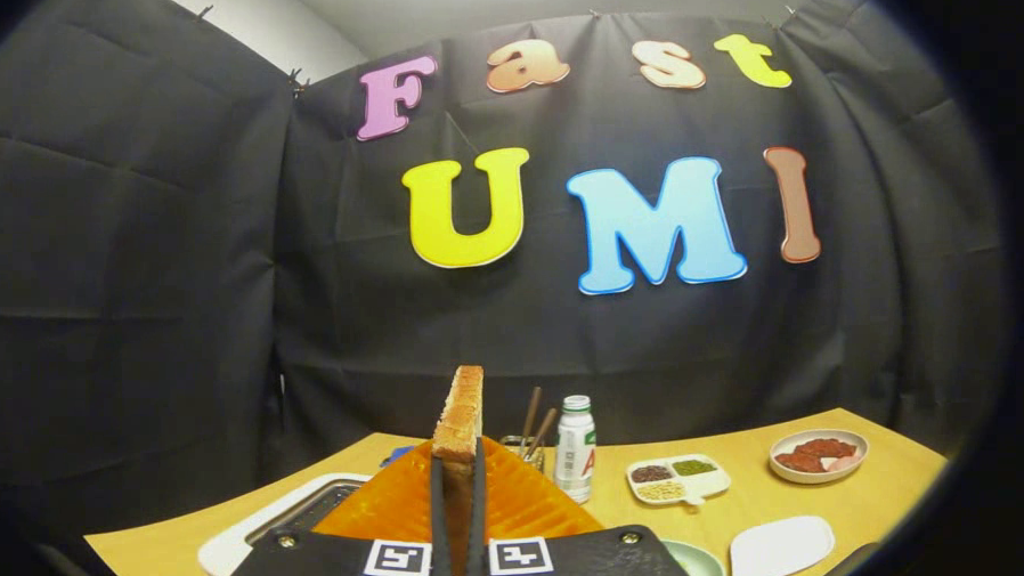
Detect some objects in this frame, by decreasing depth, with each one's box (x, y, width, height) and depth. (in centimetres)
pink letter F: [357, 56, 80, 85], 91.6 cm
yellow letter U: [403, 147, 126, 121], 82.2 cm
blue letter M: [567, 157, 180, 137], 62.7 cm
white bottle: [553, 395, 43, 108], 43.0 cm
white divided tray: [625, 454, 106, 52], 38.2 cm

